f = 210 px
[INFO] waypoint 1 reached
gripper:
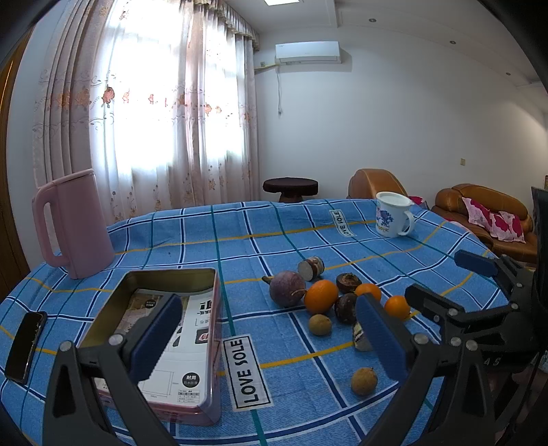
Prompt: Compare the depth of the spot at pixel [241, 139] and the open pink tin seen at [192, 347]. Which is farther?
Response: the spot at pixel [241, 139]

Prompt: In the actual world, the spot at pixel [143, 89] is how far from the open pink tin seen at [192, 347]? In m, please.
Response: 1.39 metres

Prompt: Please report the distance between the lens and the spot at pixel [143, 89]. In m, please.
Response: 0.88 metres

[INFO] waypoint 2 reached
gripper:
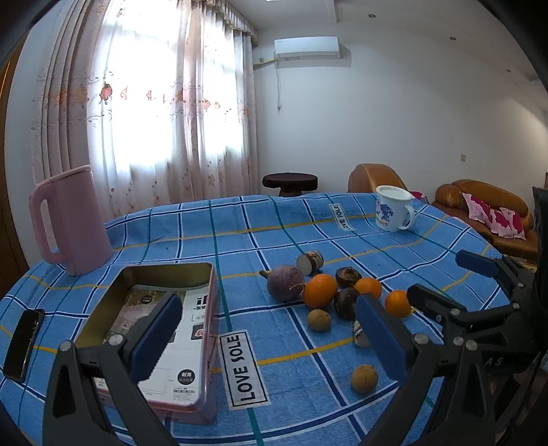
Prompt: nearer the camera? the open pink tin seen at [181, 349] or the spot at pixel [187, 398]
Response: the spot at pixel [187, 398]

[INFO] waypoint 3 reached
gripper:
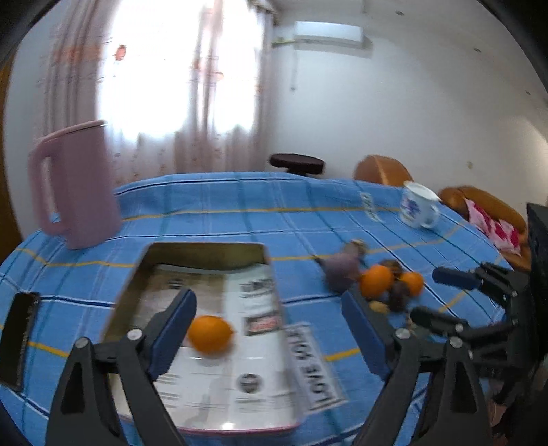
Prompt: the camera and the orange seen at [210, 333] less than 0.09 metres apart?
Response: nope

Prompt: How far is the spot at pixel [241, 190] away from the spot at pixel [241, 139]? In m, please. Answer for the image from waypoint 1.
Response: 0.58 metres

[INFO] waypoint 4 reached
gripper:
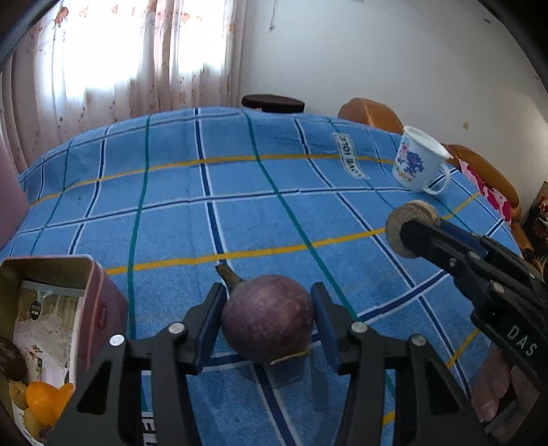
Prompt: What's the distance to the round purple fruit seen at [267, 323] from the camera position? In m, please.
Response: 0.08 metres

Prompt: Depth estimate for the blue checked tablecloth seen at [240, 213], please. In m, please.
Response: 0.20 metres

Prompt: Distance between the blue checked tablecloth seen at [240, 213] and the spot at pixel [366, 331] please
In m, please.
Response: 0.16 metres

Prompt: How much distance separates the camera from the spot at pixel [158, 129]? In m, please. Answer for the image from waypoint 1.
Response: 1.10 metres

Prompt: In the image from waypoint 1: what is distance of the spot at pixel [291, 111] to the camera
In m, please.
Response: 2.31 metres

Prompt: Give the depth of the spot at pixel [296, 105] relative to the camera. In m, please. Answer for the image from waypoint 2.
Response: 2.24 metres

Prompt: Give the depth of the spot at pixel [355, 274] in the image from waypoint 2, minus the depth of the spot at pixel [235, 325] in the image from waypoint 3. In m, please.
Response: 0.09 metres

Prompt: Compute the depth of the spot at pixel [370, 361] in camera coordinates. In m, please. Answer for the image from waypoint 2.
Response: 0.17 metres

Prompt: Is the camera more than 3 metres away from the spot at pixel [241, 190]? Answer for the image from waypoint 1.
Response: nope

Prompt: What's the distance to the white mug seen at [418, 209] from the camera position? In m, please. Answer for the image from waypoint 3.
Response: 0.42 metres

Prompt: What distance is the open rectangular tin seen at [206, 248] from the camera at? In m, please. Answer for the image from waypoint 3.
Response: 0.24 metres

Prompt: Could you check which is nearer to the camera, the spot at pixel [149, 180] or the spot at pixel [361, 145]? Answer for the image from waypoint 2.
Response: the spot at pixel [149, 180]

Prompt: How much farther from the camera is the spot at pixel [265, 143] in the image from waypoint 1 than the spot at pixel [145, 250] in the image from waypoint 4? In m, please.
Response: 2.39 metres

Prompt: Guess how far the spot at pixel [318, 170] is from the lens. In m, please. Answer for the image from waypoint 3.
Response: 2.07 metres

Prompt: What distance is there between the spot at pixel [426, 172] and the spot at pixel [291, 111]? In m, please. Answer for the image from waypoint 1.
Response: 1.91 metres

